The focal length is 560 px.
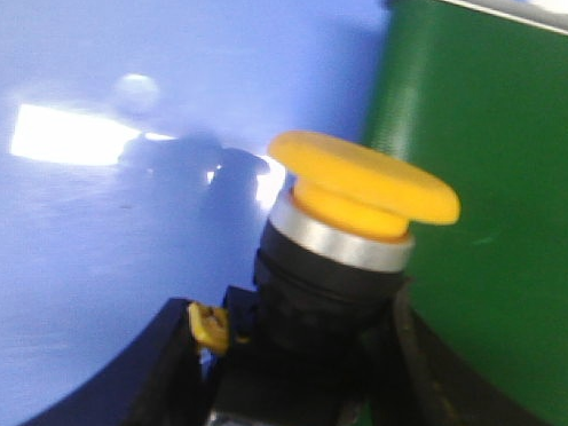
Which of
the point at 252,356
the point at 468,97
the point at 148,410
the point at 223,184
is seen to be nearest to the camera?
the point at 148,410

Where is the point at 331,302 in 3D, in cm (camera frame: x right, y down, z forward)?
(0.9, 1.6, 10.2)

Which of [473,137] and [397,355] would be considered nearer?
[397,355]

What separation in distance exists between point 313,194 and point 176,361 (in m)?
0.04

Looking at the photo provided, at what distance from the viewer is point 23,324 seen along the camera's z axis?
212 mm

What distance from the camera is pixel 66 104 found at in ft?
0.68

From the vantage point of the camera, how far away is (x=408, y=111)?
16.4 cm

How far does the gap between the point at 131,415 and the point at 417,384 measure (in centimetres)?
4.2

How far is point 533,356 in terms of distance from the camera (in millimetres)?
175

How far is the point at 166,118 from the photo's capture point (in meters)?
0.21

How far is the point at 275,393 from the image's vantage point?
0.347 ft

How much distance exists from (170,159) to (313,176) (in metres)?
0.12

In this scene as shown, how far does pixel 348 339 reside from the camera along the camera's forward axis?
10.6cm

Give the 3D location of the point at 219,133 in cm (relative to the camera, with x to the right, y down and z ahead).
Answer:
(-2.5, -3.1, 21.8)

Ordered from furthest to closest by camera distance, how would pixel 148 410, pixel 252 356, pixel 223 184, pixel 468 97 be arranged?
pixel 223 184 > pixel 468 97 > pixel 252 356 > pixel 148 410

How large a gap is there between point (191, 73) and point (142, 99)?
0.82 inches

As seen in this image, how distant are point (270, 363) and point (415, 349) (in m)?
0.03

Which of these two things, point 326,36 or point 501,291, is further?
point 326,36

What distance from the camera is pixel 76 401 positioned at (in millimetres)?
80

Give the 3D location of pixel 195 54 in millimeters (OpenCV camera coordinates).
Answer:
(-34, -60, 214)

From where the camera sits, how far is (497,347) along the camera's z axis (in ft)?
0.57

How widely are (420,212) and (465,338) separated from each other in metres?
0.08

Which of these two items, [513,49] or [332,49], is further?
[332,49]
